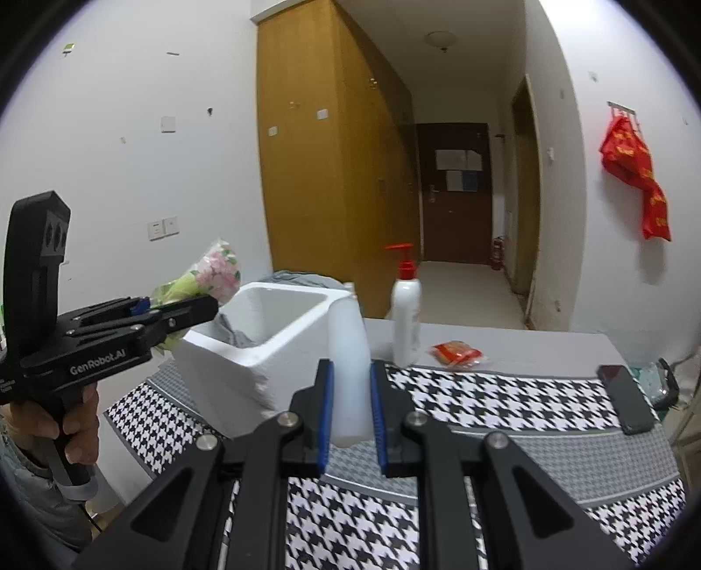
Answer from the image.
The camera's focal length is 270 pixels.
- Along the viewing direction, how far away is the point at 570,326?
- 105.1 centimetres
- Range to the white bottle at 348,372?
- 11.3 centimetres
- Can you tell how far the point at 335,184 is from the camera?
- 141.2 centimetres
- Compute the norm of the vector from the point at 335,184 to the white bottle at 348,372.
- 146.4 centimetres
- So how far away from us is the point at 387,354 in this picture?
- 47.7 centimetres
